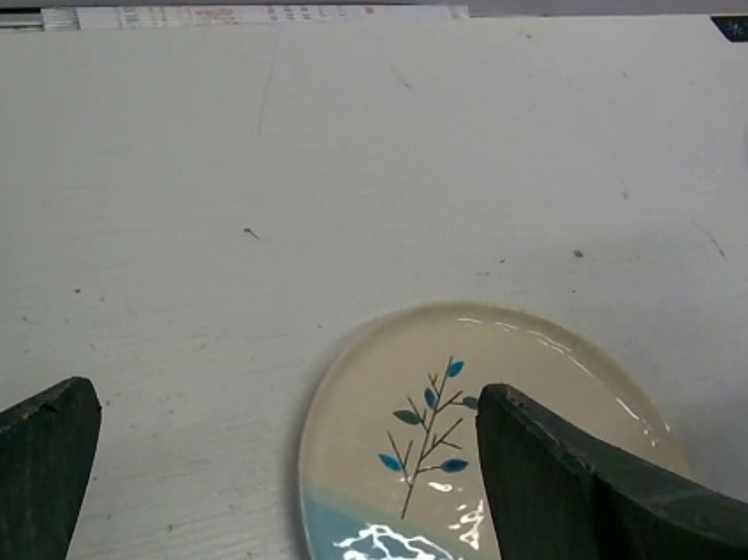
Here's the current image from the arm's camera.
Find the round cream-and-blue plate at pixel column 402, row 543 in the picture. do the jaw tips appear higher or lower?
higher
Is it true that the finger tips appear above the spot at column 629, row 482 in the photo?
yes
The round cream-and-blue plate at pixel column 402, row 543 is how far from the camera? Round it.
0.31 m
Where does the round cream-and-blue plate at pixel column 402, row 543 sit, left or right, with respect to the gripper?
right
